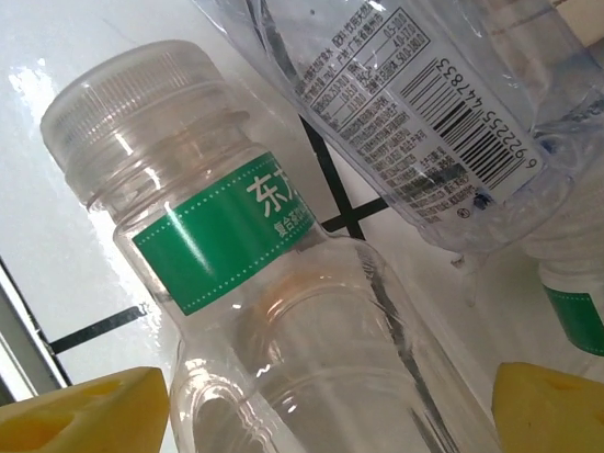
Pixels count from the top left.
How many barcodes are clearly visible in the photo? One barcode is clearly visible.
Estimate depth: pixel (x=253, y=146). 9.0 centimetres
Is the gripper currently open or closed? It is open.
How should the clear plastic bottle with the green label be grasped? Gently, to avoid crushing its thin walls.
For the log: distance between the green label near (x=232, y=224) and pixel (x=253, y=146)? 1.8 centimetres
